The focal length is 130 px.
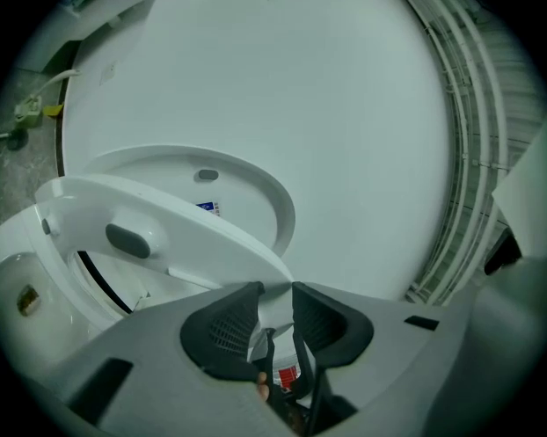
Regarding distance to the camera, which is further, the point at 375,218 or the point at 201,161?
the point at 375,218

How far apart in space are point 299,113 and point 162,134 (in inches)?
13.22

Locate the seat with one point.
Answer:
(168, 231)

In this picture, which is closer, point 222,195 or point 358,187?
point 222,195

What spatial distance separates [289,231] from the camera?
1.146ft

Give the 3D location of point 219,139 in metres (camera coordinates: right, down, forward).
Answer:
(-0.121, -0.177, 0.258)

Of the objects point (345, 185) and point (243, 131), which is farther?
point (345, 185)

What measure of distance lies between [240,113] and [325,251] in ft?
1.643

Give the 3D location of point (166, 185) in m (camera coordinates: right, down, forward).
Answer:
(-0.209, -0.065, 0.216)

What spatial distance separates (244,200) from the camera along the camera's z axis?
297mm

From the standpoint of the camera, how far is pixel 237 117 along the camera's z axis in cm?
25.3

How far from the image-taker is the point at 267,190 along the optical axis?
30.8cm

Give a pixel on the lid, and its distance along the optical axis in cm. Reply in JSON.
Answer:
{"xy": [213, 179], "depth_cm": 25.1}

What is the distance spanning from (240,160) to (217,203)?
10.6 cm

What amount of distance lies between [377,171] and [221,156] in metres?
0.516

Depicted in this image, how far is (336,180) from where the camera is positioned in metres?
0.372

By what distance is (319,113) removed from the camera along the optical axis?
0.970ft

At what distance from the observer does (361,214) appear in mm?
450

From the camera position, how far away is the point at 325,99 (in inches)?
11.16
